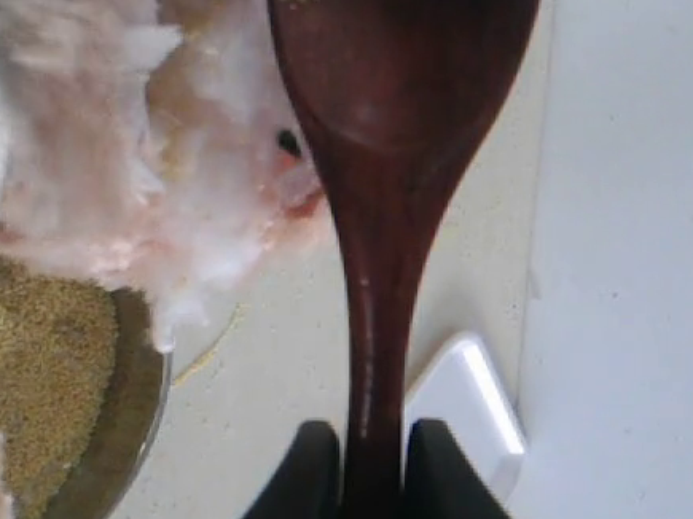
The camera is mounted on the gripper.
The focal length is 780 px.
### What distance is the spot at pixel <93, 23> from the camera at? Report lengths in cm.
11.0 cm

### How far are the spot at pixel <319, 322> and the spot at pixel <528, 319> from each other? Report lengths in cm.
22.8 cm

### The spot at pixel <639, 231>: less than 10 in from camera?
No

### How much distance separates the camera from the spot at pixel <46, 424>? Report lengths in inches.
10.2 in

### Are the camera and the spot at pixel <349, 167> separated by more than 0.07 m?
Yes

